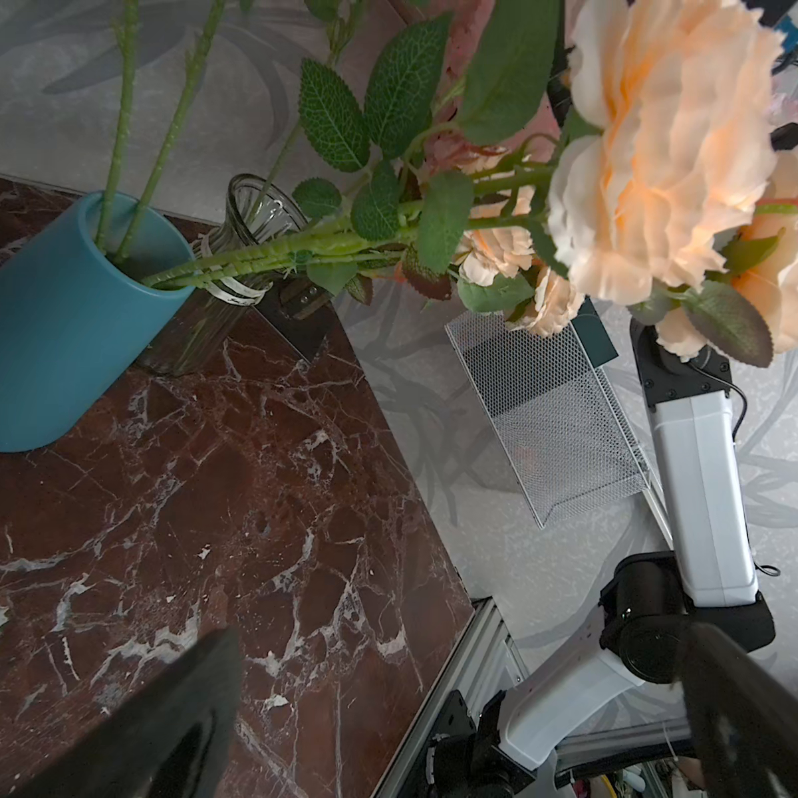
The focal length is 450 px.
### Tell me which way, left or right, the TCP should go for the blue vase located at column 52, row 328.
left

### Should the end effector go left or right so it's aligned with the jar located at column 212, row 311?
left

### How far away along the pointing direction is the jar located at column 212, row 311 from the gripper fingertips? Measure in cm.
36.2

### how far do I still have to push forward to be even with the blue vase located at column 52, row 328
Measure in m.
0.201

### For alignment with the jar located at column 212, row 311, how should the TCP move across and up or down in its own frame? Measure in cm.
24.2 to the left / 4.0 down

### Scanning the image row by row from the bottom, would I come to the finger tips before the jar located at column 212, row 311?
yes

